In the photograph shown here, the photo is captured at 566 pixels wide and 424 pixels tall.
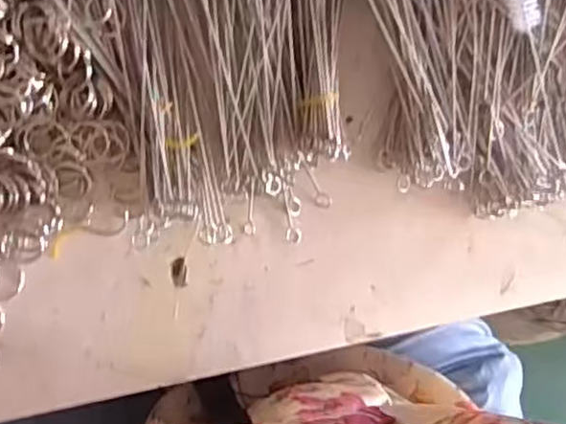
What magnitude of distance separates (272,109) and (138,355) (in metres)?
0.170

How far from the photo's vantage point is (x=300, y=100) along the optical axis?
408 millimetres

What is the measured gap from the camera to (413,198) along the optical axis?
448mm

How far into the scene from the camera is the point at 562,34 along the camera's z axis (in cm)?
41.8

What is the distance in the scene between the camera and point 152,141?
0.385 metres

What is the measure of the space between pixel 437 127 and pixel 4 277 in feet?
0.909

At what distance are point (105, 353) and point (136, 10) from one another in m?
0.205

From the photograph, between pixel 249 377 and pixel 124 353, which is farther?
pixel 249 377

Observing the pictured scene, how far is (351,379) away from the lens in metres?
0.434

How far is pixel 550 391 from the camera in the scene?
54.00 inches

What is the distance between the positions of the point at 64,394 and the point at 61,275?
7.3cm

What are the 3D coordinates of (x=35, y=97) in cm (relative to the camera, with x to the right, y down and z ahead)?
(-14.2, -6.6, 38.0)

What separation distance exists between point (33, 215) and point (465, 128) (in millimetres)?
267

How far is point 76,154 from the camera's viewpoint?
1.284ft

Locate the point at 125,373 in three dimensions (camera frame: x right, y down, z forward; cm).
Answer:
(-9.7, 10.0, 40.5)

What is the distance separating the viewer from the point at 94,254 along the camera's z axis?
1.329 ft

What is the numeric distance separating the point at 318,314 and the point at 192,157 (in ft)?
0.418

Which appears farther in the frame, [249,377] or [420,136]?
[249,377]

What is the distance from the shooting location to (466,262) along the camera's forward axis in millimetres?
454

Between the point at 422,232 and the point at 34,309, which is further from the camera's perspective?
the point at 422,232

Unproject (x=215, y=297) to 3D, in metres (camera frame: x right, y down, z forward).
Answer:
(-0.043, 0.053, 0.417)
